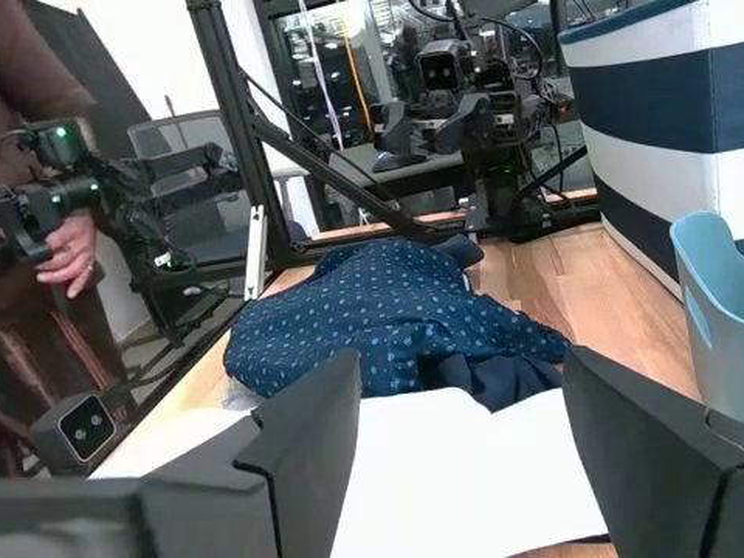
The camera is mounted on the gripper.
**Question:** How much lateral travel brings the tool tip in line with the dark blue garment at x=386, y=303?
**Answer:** Left: 1.4 inches.

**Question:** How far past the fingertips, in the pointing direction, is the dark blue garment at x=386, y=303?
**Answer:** 10.5 inches.

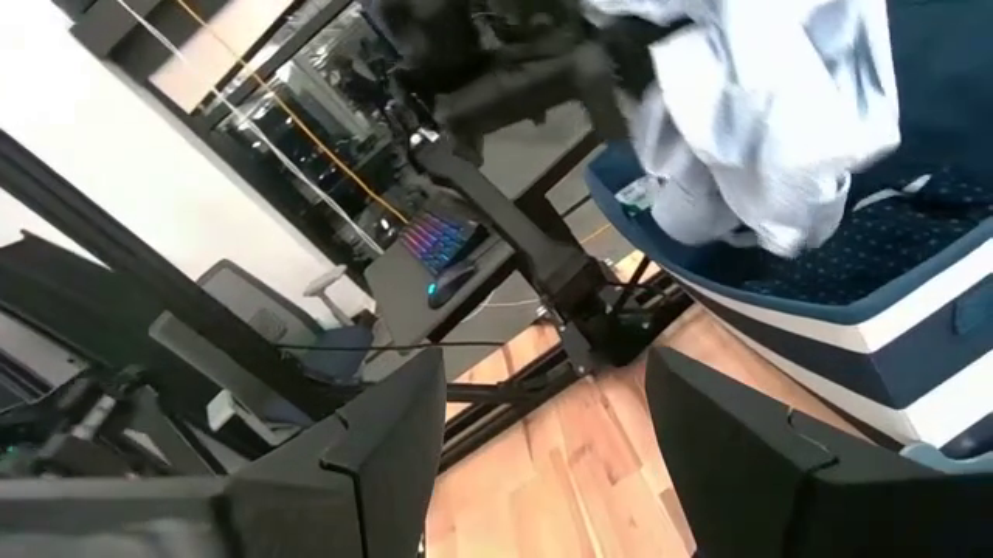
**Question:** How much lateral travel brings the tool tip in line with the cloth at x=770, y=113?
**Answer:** Right: 5.7 inches.

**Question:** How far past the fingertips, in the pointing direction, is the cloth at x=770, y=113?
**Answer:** 8.3 inches.

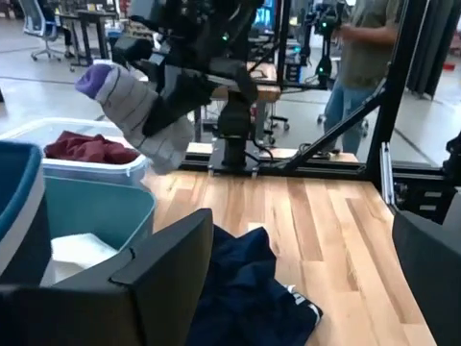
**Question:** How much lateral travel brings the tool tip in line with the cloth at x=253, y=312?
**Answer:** Left: 1.6 inches.

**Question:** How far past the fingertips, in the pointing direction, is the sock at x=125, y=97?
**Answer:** 9.4 inches.

